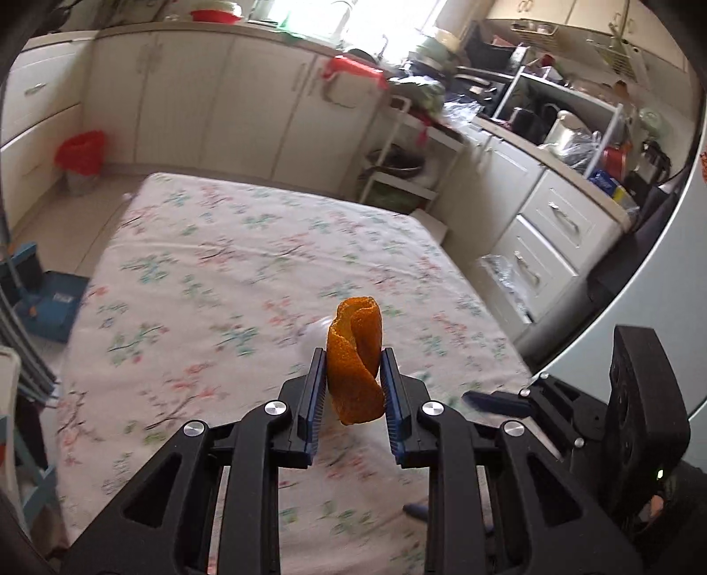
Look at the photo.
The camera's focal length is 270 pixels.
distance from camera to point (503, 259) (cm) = 89
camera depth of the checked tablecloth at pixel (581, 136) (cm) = No checked tablecloth in view
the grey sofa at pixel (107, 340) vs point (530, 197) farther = No grey sofa in this image
